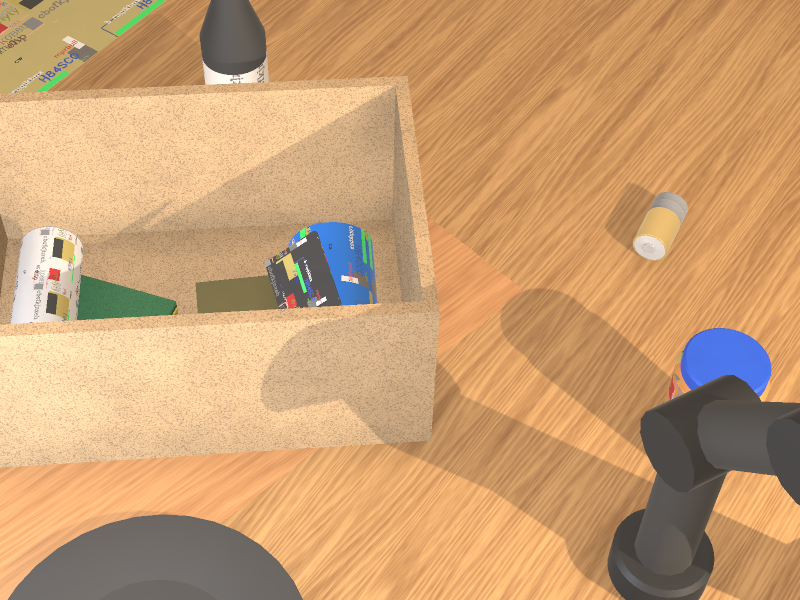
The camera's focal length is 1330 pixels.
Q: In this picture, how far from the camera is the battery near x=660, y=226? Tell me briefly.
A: Around 121.8cm.
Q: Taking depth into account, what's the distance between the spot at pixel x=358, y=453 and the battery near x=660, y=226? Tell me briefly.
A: Roughly 35.7cm in a straight line.
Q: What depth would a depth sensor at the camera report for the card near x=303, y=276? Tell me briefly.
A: 106.4cm from the camera.
